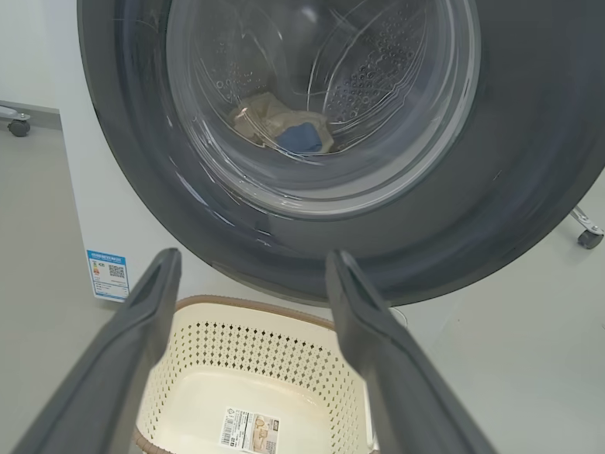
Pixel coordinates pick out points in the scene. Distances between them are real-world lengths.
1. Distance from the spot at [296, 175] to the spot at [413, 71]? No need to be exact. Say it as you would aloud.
Eighteen centimetres.
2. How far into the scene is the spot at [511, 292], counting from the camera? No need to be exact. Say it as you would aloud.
Ninety-one centimetres.
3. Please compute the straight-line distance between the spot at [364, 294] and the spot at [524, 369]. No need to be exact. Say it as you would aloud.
Seventy-nine centimetres.
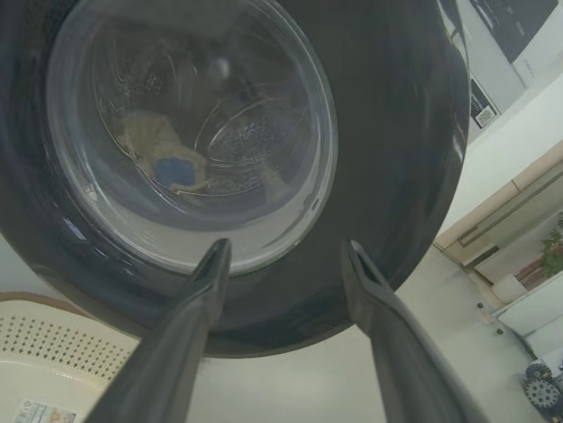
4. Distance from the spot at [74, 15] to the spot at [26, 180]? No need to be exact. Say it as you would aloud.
Eighteen centimetres.
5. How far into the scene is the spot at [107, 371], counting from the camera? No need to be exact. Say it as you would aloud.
Forty-six centimetres.
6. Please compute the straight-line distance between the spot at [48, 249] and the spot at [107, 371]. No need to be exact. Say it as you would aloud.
Twenty-six centimetres.
